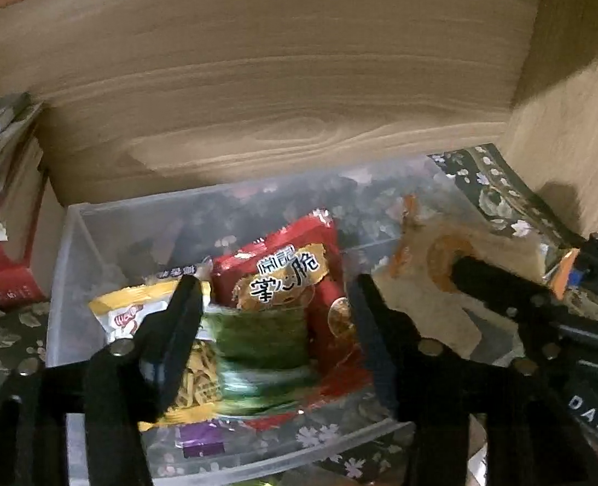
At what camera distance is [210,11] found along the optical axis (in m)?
0.184

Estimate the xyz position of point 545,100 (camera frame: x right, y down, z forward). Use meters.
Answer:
(0.291, -0.150, 0.287)

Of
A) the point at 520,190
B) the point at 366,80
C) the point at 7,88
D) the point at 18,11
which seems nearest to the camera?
the point at 18,11

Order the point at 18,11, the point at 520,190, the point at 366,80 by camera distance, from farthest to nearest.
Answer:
the point at 520,190
the point at 366,80
the point at 18,11

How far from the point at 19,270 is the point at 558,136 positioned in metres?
0.518

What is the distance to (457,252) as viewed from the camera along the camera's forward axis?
0.154 metres

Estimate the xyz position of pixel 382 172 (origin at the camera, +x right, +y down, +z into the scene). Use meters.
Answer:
(0.081, -0.066, 0.311)

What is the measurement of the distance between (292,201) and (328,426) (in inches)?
7.35

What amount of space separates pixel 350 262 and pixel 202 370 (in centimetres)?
14.6

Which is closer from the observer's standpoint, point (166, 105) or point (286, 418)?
point (286, 418)

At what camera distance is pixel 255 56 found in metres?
0.222

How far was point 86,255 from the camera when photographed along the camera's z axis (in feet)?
0.570

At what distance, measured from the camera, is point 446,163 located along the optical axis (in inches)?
13.43

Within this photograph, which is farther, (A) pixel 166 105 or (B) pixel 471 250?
(A) pixel 166 105

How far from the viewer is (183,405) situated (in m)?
0.138

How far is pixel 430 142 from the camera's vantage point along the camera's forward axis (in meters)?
0.346

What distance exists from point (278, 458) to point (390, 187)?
0.260 meters

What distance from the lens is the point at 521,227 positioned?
0.961ft

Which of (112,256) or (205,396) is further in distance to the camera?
(112,256)

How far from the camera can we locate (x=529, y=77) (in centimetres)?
29.7

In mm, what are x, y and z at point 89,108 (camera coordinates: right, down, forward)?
(-159, -98, 205)

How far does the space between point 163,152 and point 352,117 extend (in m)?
0.172

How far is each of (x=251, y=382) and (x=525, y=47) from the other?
42.6 centimetres
